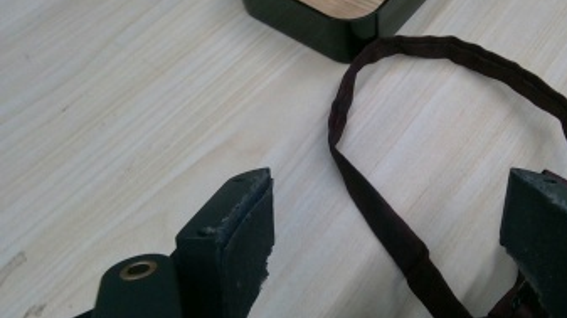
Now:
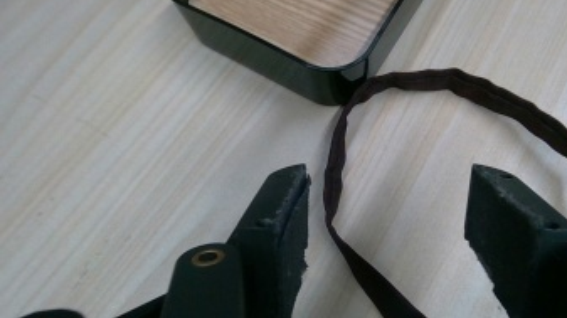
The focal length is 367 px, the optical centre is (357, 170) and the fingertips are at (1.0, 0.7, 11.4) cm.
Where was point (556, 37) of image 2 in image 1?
[548, 25]
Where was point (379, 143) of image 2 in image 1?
[382, 94]
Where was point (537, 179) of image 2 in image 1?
[519, 132]
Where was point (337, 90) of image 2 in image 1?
[349, 44]
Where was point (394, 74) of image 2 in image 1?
[399, 37]
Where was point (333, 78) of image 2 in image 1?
[347, 33]
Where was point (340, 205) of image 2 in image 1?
[343, 136]
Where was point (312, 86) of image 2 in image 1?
[331, 43]
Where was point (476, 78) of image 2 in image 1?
[470, 44]
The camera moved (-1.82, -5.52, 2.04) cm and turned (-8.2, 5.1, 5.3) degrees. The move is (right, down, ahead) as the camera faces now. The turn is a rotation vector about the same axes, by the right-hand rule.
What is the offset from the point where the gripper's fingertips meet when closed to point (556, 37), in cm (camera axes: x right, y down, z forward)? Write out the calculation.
In image 1: (548, 25)
Lens distortion: small
With the camera's turn undone = (548, 25) rotated by (8.2, -5.1, -5.3) degrees = (503, -49)
Parallax in y = -49 - 37 = -86 px
Pixels from centre = -49 - 170 = -219 px
Depth = (focal length * move down - pixels from centre * move ahead) / parallax = (367 * (-5.52) - (-219) * 2.04) / (-86) = (-2025.84 - (-446.76)) / (-86) = -1579.08 / (-86) = 18.4 cm
Right of the camera = (x - centre x) * depth / focal length = (556 - 357) * 18.4 / 367 = 10.0 cm
Down from the camera = (y - centre y) * depth / focal length = (37 - 170) * 18.4 / 367 = -6.7 cm
Offset = (right, down, depth) - fingertips = (10.0, -6.7, 18.4) - (1.0, 0.7, 11.4) = (9.0, -7.4, 7.0) cm
Between the fingers? no
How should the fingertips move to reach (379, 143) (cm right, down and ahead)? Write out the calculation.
In image 1: (382, 94)
Lens distortion: small
With the camera's turn undone = (382, 94) rotated by (8.2, -5.1, -5.3) degrees = (340, 37)
Parallax in y = 37 - 143 = -106 px
Pixels from centre = 37 - 170 = -133 px
Depth = (focal length * move down - pixels from centre * move ahead) / parallax = (367 * (-5.52) - (-133) * 2.04) / (-106) = (-2025.84 - (-271.32)) / (-106) = -1754.52 / (-106) = 16.6 cm
Right of the camera = (x - centre x) * depth / focal length = (379 - 357) * 16.6 / 367 = 1.0 cm
Down from the camera = (y - centre y) * depth / focal length = (143 - 170) * 16.6 / 367 = -1.2 cm
Offset = (right, down, depth) - fingertips = (1.0, -1.2, 16.6) - (1.0, 0.7, 11.4) = (0.0, -1.9, 5.2) cm
Between the fingers? no
